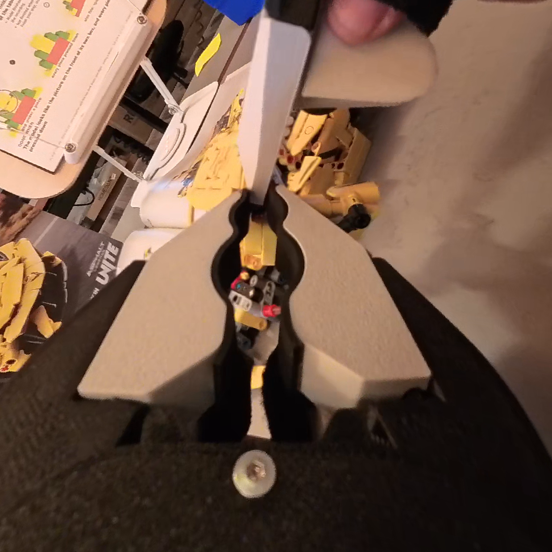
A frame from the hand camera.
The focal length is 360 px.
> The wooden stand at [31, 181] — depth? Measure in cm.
That's 41.1 cm.
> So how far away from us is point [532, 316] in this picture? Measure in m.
It's roughly 0.142 m from the lens.
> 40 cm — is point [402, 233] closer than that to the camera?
yes
